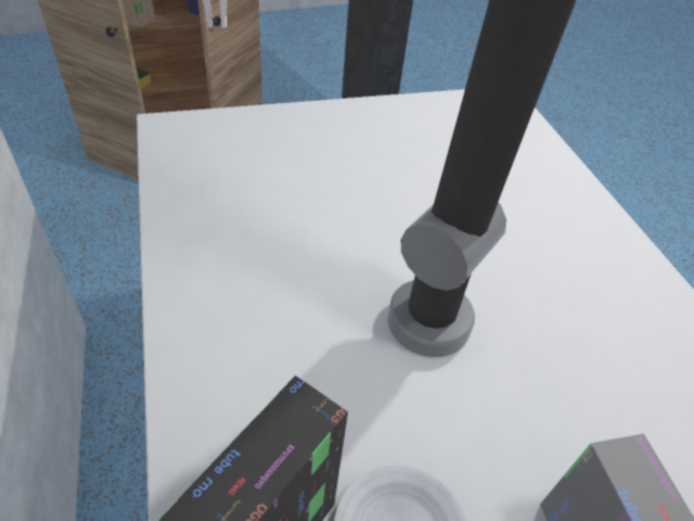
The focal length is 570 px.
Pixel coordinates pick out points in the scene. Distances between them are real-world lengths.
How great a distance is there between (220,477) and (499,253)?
625 millimetres

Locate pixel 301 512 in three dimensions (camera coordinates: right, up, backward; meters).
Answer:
(-0.041, -0.229, -0.520)

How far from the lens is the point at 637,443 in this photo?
0.543m

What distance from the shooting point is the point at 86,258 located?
1.708 m

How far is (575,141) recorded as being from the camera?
233.8cm

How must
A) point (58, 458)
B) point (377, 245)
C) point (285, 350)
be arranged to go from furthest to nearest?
1. point (58, 458)
2. point (377, 245)
3. point (285, 350)

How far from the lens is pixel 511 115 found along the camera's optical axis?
0.527 metres

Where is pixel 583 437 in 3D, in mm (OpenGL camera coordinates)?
(295, -220, -711)

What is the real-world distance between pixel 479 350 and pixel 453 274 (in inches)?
7.27

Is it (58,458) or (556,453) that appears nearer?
(556,453)

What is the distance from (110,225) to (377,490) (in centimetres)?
146.1

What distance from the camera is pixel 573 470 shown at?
1.885 ft

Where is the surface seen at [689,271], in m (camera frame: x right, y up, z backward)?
(1.111, -0.037, -1.858)

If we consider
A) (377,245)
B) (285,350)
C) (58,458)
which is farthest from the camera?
(58,458)

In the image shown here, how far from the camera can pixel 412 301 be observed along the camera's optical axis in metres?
0.765

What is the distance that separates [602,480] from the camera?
528mm

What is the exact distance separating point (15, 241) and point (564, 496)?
1018 millimetres

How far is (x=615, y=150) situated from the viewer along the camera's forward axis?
2.315 meters

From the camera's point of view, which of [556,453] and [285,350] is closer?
[556,453]

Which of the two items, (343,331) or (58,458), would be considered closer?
(343,331)

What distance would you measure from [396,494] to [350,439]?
8.4 centimetres

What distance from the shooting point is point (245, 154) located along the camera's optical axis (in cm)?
105.9

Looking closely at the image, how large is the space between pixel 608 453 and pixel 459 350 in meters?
0.272
